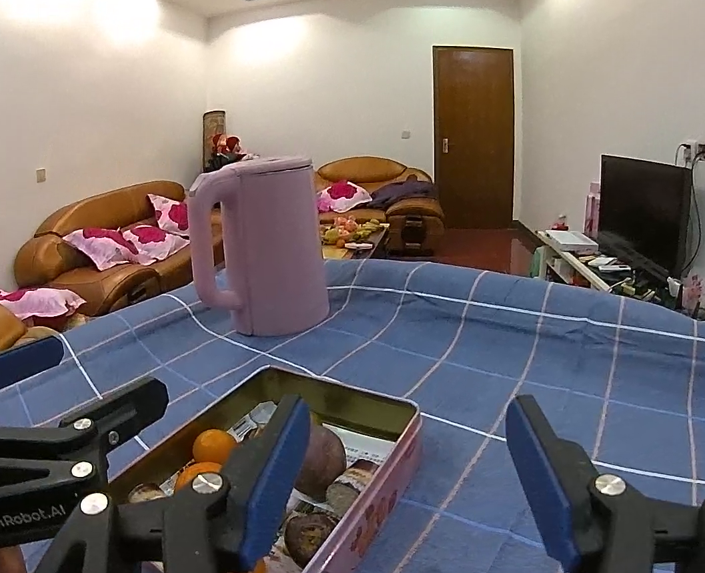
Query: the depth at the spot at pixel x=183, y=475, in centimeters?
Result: 23.7
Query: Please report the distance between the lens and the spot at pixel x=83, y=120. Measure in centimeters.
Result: 247.7
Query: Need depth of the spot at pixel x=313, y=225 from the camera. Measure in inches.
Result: 20.3
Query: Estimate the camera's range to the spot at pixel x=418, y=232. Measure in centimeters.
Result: 340.0
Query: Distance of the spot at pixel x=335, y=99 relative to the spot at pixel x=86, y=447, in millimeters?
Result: 4536
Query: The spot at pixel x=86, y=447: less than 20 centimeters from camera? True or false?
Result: true
